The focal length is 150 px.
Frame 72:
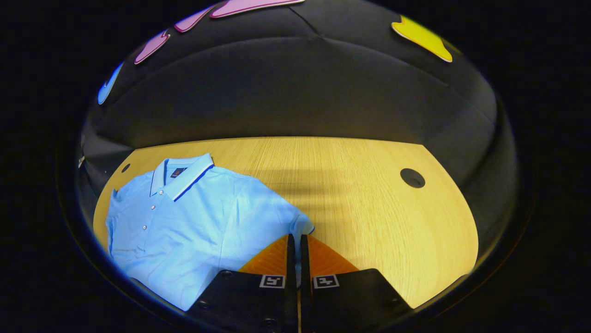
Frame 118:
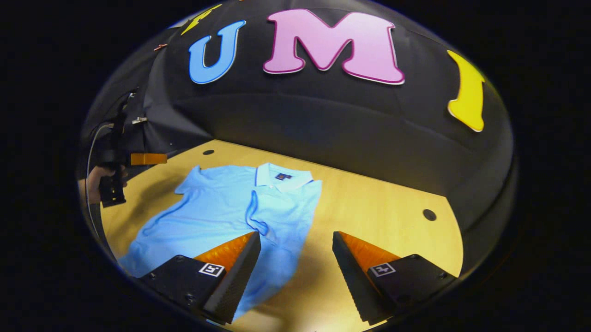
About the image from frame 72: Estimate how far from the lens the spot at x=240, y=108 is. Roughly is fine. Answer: ~252 mm
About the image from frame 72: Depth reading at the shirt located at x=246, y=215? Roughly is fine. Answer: ~177 mm
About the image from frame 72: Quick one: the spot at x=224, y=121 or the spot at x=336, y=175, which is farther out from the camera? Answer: the spot at x=224, y=121
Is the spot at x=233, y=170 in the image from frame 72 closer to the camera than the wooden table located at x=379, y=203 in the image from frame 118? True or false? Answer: true
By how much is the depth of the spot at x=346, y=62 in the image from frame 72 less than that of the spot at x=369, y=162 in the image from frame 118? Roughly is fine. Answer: 256 mm
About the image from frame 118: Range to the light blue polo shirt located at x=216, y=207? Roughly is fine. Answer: ~300 mm
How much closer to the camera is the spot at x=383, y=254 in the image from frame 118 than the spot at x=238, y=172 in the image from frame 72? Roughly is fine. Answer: 165 mm
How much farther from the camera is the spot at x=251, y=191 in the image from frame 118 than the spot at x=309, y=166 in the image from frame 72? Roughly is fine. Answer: 108 mm
